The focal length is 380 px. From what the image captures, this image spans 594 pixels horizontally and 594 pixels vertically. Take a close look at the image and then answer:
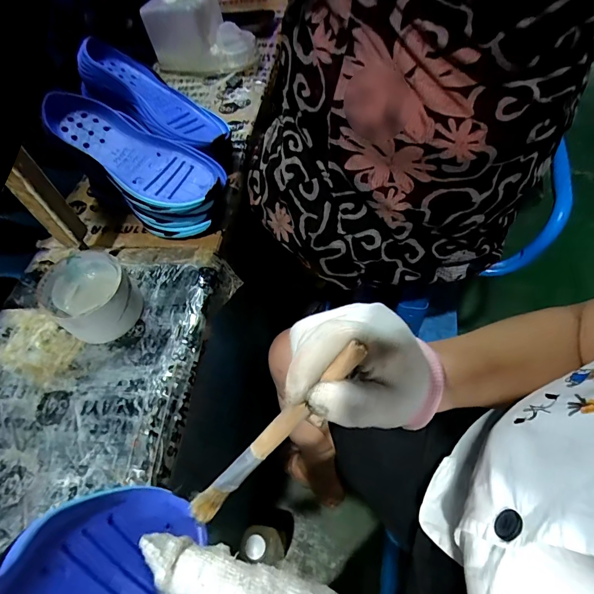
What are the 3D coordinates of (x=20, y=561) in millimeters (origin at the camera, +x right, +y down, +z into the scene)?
(-106, 102, 145)

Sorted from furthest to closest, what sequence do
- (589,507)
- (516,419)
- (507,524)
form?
(516,419), (507,524), (589,507)

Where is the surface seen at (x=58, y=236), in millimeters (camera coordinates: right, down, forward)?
(-248, -63, 393)

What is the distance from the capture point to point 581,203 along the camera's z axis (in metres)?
1.18

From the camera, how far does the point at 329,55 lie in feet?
1.27

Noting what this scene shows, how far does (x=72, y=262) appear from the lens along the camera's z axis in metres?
0.39

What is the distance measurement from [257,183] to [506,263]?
0.38 m

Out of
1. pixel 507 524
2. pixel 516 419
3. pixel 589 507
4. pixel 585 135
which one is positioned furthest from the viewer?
pixel 585 135

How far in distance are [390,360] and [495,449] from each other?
0.12 m

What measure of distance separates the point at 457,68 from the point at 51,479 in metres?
0.50

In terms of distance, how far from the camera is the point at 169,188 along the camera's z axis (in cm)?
41.7

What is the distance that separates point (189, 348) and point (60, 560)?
22.2cm

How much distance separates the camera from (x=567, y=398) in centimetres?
23.3

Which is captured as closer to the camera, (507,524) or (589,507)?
(589,507)

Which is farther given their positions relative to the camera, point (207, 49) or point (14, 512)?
point (207, 49)

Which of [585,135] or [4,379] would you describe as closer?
[4,379]

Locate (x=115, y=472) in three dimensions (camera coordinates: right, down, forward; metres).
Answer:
(-0.150, 0.145, 0.313)

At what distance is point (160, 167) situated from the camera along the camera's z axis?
0.42 metres

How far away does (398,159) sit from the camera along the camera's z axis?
0.41 meters

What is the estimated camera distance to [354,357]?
19.3 cm

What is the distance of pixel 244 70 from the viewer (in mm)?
614

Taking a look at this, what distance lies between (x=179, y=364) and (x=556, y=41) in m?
0.43

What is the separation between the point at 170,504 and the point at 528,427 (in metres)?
0.23
